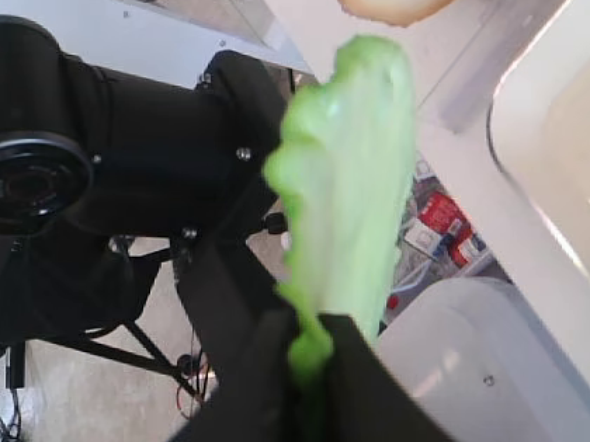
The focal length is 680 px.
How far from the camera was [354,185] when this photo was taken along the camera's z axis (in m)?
0.126

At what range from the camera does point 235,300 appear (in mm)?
442

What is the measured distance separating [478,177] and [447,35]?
0.073 m

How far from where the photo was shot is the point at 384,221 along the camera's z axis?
0.437ft

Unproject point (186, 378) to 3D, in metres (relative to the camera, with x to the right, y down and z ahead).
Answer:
(-0.340, 0.492, 2.154)

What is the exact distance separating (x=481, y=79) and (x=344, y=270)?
0.208 metres

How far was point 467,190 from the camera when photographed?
0.314 m

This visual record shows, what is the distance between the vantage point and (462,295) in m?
0.600

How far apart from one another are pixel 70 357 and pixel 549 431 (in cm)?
265.1

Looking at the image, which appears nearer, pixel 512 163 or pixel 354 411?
pixel 354 411

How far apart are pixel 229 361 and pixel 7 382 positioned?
3195 mm

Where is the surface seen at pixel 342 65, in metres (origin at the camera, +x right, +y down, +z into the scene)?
(0.009, -0.029, 0.127)

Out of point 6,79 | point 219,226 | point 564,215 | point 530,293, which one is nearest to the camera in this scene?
point 564,215

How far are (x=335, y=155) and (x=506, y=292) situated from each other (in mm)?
524

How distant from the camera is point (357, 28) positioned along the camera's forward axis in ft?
1.231

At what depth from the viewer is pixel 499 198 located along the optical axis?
301mm

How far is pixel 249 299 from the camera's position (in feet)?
1.446

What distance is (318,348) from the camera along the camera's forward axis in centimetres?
10.4

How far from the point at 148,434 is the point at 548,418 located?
2.073m

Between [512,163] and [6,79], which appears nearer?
[512,163]

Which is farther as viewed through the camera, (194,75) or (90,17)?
(194,75)

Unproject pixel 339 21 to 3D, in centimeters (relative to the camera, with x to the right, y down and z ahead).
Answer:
(2.5, -11.3, 38.8)

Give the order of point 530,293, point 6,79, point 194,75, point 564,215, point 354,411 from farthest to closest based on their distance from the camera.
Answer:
1. point 194,75
2. point 6,79
3. point 530,293
4. point 564,215
5. point 354,411
